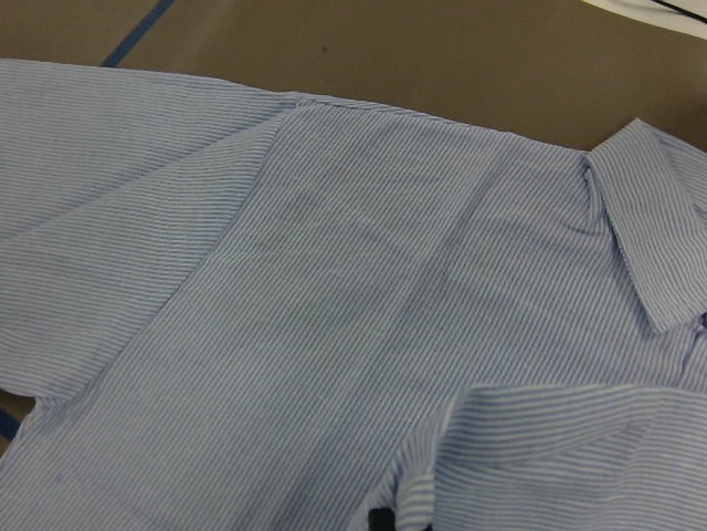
Operator: Estimate, in the real 3D scene, the distance from point <186, 321> to point <218, 303>. Use a full sentence.
Robot: The real-world distance between point <186, 321> and point <218, 303> is approximately 19 millimetres.
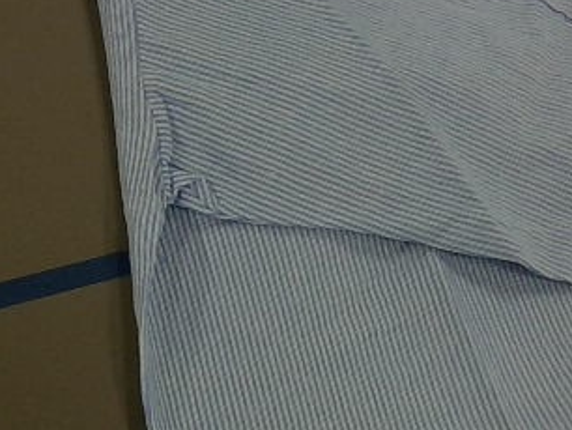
Operator: Estimate, in the real 3D scene, the distance from point <343, 225> to point <305, 64>. Use a full sentence.
Robot: The real-world distance between point <343, 225> and point <305, 64> is approximately 71 millimetres.
